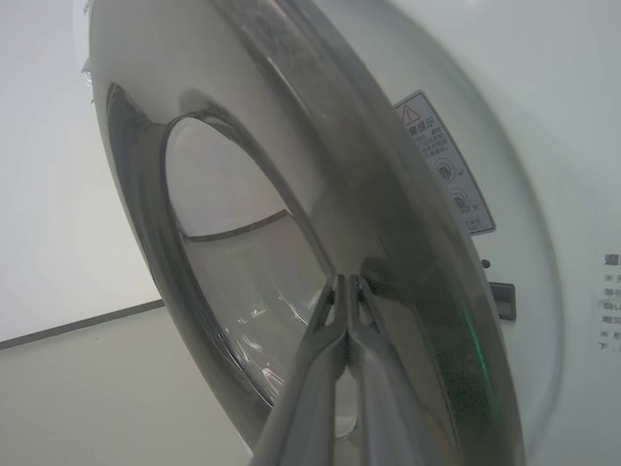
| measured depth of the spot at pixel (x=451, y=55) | 0.116 meters |
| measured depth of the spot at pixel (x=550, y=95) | 0.098 meters |
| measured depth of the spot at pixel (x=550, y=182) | 0.106 meters |
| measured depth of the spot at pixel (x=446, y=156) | 0.145 meters |
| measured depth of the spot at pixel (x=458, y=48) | 0.113 meters |
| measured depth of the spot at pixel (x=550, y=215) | 0.111 meters |
